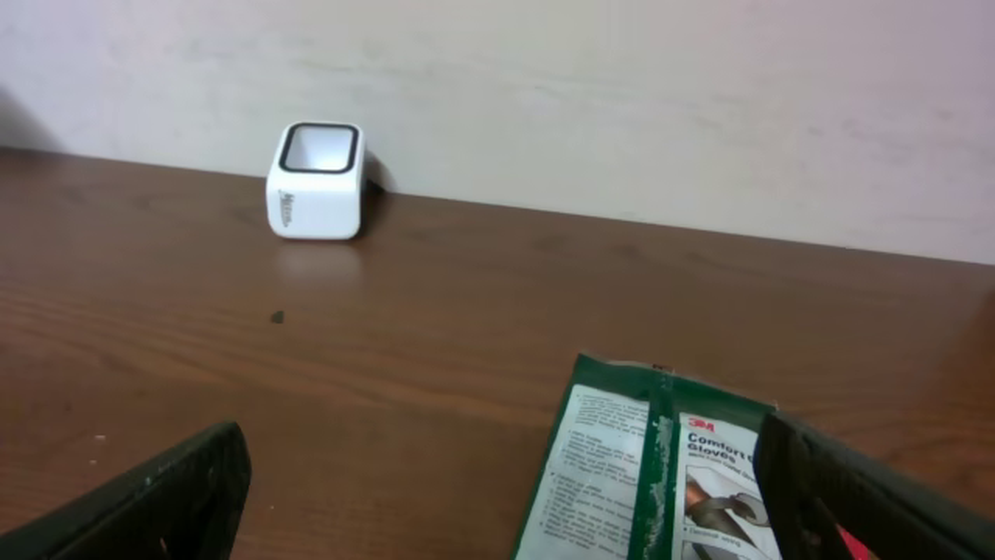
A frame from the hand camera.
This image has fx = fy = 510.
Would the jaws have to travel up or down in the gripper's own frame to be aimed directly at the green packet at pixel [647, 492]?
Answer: down
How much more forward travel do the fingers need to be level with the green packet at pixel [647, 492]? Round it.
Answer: 0.12 m
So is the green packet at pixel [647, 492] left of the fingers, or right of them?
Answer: right
